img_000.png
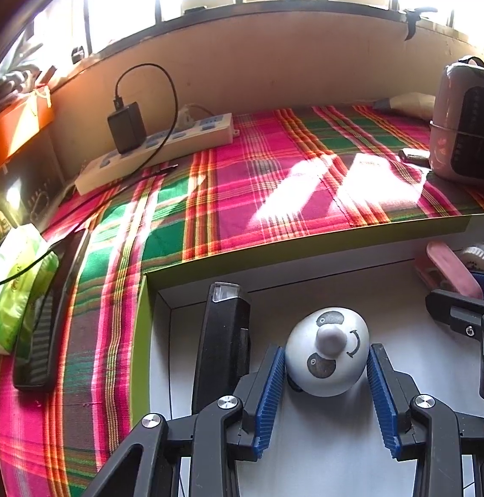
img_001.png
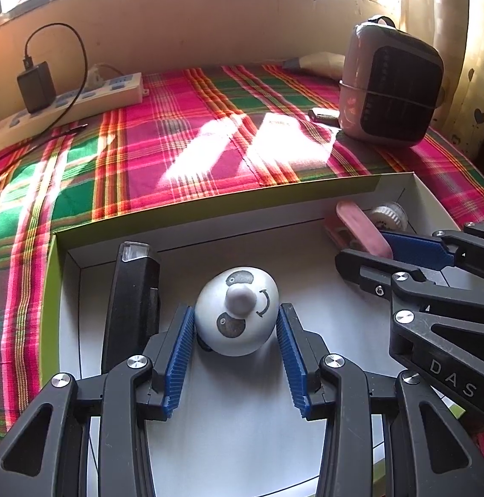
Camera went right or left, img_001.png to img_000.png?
Left.
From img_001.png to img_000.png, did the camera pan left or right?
Left.
